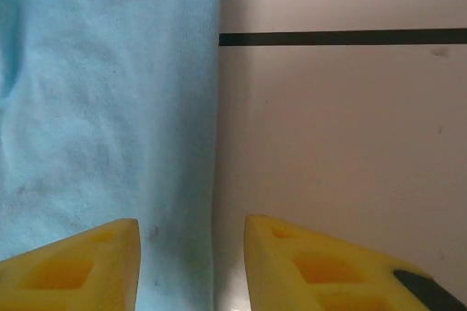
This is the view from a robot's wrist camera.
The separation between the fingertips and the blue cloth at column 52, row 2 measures 10.0 cm.
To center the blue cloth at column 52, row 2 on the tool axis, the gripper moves 5.2 cm left and 4.5 cm up.
